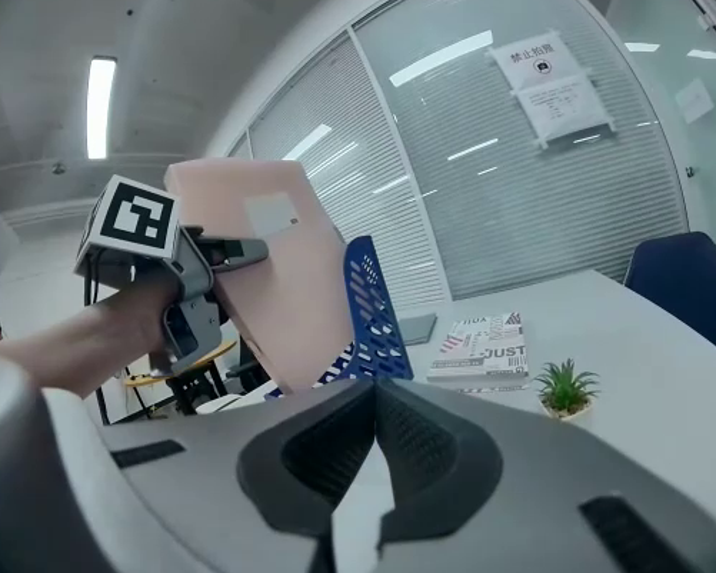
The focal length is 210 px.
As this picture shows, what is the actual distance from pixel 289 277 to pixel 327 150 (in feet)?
3.578

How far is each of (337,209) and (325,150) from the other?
35.7 centimetres

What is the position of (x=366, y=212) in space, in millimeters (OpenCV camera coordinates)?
(41, -369, 1031)

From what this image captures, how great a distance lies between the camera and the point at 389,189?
0.935m

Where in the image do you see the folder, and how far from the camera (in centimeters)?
[276,280], 26.3 centimeters

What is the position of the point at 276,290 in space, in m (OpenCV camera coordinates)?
(-0.101, 0.006, 0.260)

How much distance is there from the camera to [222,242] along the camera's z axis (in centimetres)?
19.5

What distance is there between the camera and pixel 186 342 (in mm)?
159

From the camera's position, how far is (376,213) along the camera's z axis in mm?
1003

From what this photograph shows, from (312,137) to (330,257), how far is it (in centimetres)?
115.7

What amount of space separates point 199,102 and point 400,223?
2921 millimetres

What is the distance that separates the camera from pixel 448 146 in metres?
0.744

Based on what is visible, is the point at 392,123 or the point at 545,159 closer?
the point at 545,159

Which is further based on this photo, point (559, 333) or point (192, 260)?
point (559, 333)

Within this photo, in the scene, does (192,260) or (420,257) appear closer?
(192,260)

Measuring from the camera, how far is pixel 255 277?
243 mm

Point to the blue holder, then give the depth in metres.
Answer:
(372, 310), 0.366 metres

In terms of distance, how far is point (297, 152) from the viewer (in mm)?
1196

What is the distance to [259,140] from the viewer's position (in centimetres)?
139.6
